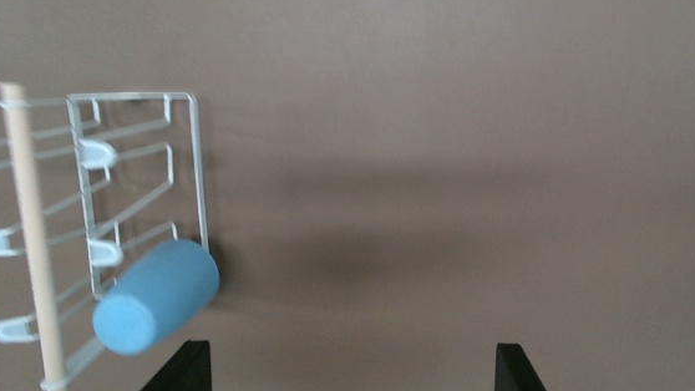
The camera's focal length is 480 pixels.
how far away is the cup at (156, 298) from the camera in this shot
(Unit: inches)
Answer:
I'd say 16.5 inches.
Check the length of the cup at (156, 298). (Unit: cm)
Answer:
My estimate is 13.8 centimetres.
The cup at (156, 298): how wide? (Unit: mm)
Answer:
About 73 millimetres, judging by the image.
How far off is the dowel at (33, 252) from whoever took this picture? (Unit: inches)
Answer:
It's about 14.3 inches away.
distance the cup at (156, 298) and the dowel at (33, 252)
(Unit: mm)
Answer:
Approximately 100 millimetres.
